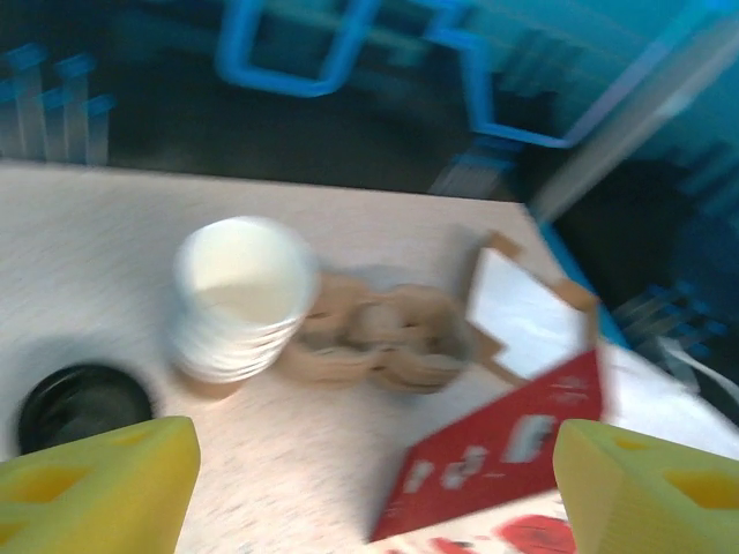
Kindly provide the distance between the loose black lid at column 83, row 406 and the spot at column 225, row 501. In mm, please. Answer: 138 millimetres.
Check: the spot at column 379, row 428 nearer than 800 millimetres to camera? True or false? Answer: True.
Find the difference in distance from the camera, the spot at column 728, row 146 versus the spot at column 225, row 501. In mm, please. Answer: 291 millimetres.
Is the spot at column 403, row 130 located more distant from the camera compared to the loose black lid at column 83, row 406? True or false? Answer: True.
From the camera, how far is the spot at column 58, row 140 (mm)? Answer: 462 millimetres.
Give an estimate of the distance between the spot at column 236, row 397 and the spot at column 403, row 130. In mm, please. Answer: 415 millimetres.
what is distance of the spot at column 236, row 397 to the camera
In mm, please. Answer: 430 millimetres.
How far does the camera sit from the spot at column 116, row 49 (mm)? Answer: 412 millimetres.
